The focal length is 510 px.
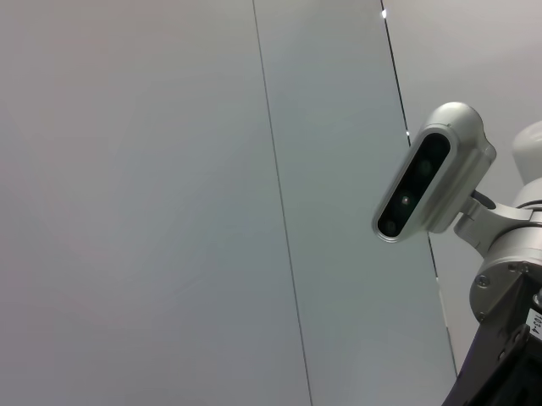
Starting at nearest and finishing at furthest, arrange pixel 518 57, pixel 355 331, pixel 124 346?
pixel 124 346
pixel 355 331
pixel 518 57

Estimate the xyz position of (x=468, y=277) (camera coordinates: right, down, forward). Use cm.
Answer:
(33.6, 12.0, 86.1)

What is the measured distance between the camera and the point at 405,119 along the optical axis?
0.926 meters

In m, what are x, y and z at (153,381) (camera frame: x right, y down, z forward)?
(-0.102, 0.160, 0.473)

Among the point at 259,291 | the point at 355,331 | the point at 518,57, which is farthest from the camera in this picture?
the point at 518,57

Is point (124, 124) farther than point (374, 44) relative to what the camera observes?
No

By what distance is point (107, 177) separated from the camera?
0.491 metres

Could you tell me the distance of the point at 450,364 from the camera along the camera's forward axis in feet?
2.827

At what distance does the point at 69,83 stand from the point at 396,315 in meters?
0.558

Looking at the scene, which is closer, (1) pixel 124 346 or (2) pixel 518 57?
(1) pixel 124 346

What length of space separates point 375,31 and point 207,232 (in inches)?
22.17

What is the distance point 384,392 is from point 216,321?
0.311m

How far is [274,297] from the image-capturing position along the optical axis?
0.609 m

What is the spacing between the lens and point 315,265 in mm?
677

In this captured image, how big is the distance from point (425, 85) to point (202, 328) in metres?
0.612

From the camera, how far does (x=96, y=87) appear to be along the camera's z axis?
0.505 meters

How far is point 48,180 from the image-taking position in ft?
1.477

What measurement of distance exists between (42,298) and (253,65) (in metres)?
0.401

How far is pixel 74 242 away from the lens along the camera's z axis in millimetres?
453

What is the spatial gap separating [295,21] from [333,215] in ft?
0.963

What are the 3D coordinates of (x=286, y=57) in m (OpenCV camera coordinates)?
(0.030, -0.209, 0.732)

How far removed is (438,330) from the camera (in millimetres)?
857

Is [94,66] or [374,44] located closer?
[94,66]
